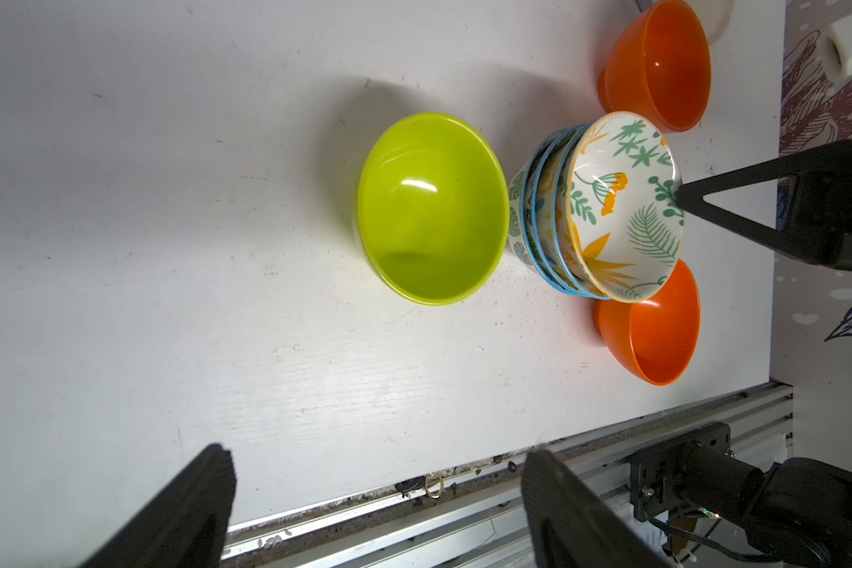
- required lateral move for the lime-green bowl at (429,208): right
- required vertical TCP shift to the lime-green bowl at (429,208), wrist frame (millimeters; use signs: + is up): 2
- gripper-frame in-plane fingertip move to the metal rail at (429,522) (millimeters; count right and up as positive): [38, -217]
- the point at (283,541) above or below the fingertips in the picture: below
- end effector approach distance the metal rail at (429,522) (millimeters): 105
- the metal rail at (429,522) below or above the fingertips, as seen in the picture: below
